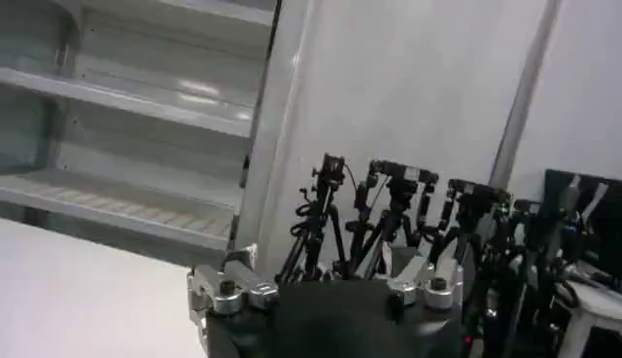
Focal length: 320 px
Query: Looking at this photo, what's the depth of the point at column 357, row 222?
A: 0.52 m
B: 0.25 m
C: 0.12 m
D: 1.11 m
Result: D
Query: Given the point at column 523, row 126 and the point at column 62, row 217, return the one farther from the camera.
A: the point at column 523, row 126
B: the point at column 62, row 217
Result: A
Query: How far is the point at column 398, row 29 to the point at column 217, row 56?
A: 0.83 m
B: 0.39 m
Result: A
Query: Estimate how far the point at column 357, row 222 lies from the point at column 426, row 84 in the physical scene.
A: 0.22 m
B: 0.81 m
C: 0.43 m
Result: B
